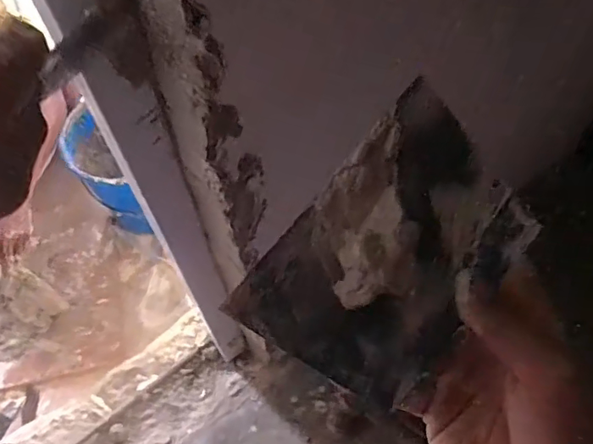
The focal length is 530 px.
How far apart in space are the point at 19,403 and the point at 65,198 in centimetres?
46.0

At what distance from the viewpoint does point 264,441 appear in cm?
72.5

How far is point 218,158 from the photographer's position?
0.344 m

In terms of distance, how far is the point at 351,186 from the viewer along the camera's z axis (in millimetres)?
255

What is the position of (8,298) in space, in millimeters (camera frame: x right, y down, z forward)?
(-606, 161, 1107)

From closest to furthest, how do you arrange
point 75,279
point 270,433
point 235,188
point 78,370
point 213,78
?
point 213,78, point 235,188, point 270,433, point 78,370, point 75,279

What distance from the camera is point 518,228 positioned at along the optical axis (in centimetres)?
26.5

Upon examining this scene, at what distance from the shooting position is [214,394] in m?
0.766

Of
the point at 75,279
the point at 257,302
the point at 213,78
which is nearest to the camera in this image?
the point at 257,302

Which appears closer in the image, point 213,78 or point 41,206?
point 213,78

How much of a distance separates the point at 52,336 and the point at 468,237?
1.068 m

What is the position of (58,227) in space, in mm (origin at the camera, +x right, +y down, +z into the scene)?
(-562, 13, 1241)

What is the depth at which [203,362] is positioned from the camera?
2.616ft

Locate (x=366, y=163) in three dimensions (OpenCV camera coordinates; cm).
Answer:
(3.4, -2.8, 25.5)

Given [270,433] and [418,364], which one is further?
[270,433]

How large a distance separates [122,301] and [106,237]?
0.183 metres

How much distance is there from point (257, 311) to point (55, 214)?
113.5cm

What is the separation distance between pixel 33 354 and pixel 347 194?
1060mm

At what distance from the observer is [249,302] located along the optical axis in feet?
0.814

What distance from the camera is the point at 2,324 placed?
1.097 meters

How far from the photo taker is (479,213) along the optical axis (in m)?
0.266

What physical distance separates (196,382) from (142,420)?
0.090 meters

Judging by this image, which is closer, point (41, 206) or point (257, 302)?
point (257, 302)
